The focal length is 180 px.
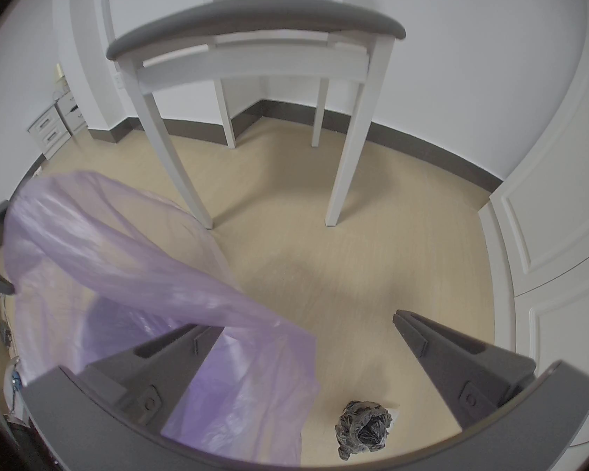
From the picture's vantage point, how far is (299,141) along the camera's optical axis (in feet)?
2.212

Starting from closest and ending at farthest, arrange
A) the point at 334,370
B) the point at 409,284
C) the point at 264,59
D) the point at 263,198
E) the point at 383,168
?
the point at 264,59 → the point at 334,370 → the point at 409,284 → the point at 263,198 → the point at 383,168

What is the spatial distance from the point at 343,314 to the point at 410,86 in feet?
2.535

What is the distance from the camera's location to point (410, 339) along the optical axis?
74 millimetres

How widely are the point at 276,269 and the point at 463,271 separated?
1.794ft

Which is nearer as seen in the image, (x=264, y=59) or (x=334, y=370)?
(x=264, y=59)

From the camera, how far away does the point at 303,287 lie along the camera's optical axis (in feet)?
1.310

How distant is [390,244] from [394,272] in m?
0.080

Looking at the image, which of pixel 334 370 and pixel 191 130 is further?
pixel 191 130

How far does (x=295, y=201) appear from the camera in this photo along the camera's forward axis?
519mm

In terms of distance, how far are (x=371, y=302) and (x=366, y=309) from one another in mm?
20

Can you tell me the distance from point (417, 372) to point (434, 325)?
409 millimetres

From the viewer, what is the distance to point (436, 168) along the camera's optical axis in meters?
0.641

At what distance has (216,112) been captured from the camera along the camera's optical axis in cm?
54.1

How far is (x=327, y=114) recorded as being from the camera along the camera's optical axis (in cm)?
67.1

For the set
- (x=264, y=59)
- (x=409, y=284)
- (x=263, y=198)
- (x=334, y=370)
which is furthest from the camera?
(x=263, y=198)

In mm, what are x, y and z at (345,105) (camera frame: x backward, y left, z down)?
(-616, -202, -528)

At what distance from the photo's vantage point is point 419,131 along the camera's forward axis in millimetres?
568

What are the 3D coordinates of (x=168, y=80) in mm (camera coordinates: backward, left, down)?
(-159, 168, -196)

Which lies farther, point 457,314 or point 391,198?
point 391,198

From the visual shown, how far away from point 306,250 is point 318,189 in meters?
0.212

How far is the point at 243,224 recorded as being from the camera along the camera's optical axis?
0.476 m

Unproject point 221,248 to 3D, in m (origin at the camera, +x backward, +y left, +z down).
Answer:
(-0.443, 0.185, 0.034)
